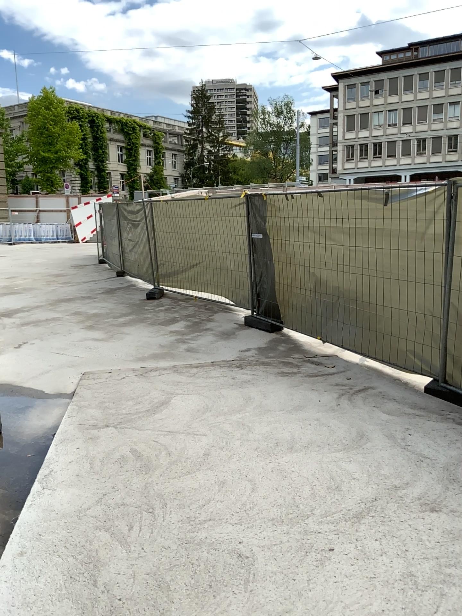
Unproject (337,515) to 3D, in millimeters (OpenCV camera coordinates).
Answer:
(546, 1086, 2668)

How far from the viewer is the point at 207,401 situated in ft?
14.9

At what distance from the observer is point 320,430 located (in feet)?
12.5

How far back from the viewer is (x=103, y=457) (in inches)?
136

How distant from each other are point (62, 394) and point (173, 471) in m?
2.03

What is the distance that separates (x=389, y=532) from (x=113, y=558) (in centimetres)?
133

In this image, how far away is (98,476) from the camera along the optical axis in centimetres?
318

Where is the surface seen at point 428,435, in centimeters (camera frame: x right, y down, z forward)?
(141, 93, 367)

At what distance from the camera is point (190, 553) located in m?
2.36

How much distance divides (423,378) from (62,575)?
151 inches

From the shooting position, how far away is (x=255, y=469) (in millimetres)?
3211

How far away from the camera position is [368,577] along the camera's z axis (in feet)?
7.17

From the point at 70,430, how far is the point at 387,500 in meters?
2.40

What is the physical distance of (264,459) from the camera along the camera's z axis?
11.0 ft

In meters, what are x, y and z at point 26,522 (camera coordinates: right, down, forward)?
(-1.07, 1.12, 2.66)

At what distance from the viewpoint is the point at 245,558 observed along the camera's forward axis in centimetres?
232
